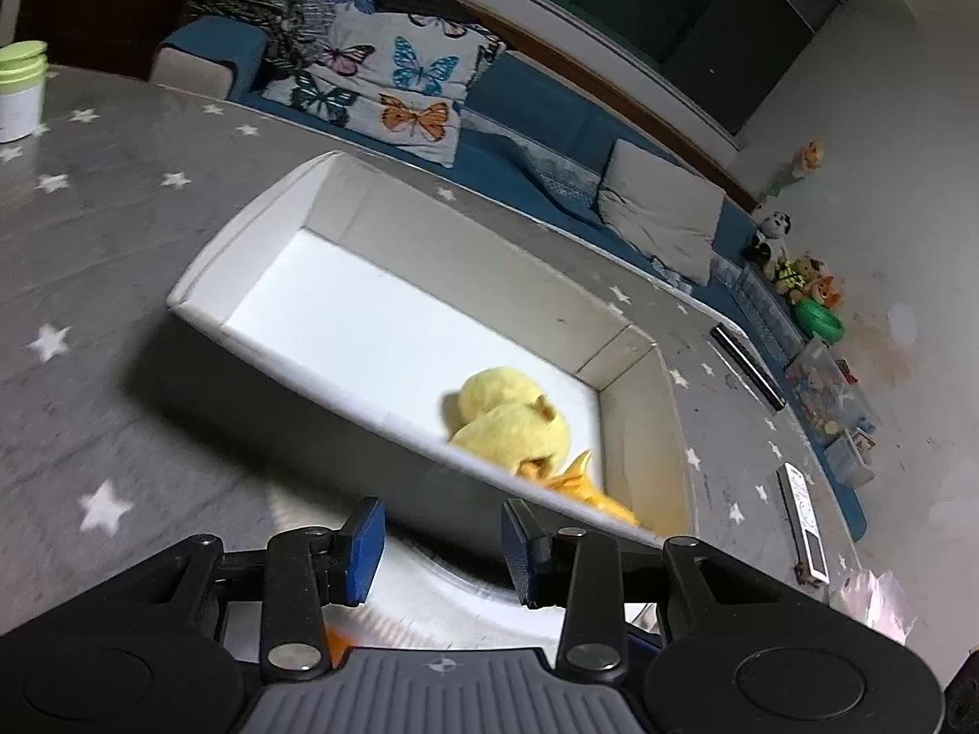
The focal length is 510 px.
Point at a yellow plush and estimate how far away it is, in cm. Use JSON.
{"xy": [488, 389], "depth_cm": 28.5}
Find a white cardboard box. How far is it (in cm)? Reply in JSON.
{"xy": [351, 286], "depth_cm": 33.6}
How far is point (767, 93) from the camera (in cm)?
229.4
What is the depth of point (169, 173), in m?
0.329
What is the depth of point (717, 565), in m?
0.080
